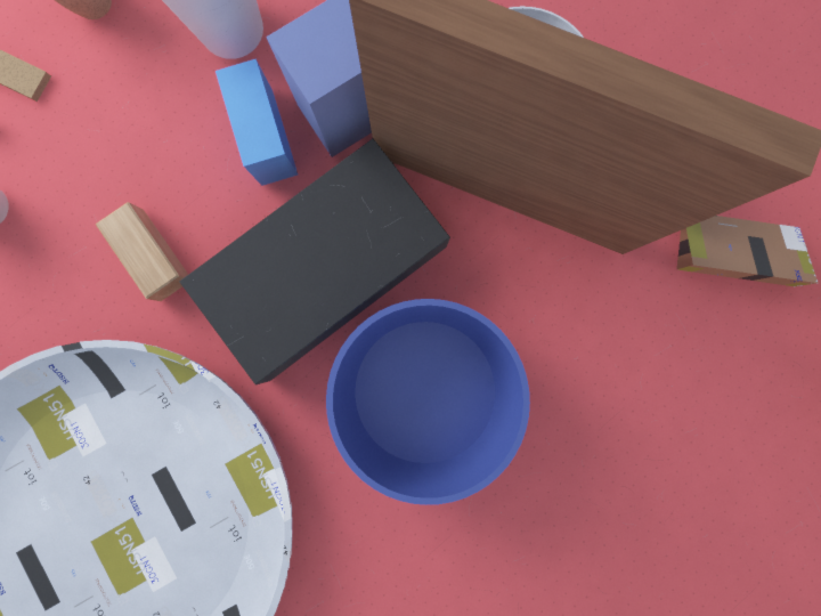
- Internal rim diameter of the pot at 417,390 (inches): 4.8 in
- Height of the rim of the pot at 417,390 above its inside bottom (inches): 2.2 in
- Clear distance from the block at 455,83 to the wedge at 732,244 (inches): 1.5 in
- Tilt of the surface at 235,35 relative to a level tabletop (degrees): 83°
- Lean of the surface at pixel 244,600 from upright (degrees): 70°
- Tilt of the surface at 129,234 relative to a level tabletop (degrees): 0°
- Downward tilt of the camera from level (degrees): 86°
